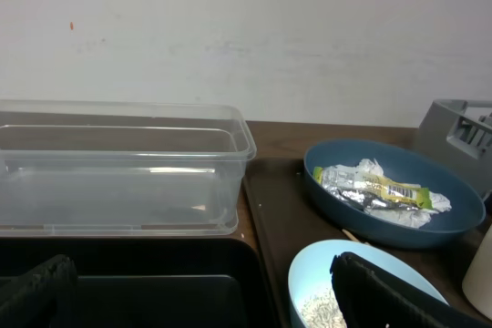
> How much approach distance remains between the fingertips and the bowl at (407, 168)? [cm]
around 31 centimetres
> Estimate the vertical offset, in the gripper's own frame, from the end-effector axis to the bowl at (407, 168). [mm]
down 117 millimetres
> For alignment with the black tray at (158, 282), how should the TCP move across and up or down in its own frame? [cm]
left 4 centimetres, then down 15 centimetres
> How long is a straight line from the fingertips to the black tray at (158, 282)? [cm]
around 20 centimetres
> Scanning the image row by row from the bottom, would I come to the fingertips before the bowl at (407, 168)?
yes
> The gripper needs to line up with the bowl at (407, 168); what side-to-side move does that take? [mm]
right 293 millimetres
